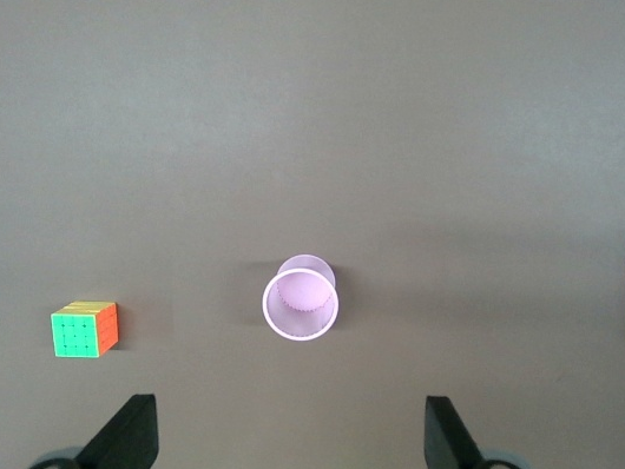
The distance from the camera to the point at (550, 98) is 58.8 cm.
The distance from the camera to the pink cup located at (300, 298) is 62.9 cm.
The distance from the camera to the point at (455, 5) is 57.9 cm.
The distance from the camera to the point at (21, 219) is 65.1 cm.
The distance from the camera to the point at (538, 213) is 61.0 cm.
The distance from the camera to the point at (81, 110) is 62.5 cm.
